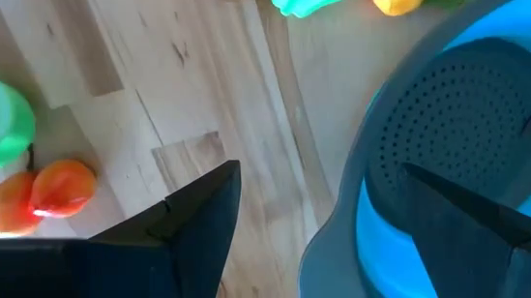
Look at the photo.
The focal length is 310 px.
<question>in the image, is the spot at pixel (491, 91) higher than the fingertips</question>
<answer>Yes</answer>
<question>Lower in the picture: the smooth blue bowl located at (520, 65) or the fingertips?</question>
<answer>The fingertips</answer>
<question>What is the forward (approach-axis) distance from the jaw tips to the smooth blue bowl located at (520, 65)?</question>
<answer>0.099 metres</answer>
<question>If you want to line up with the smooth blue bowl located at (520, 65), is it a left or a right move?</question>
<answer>Right</answer>
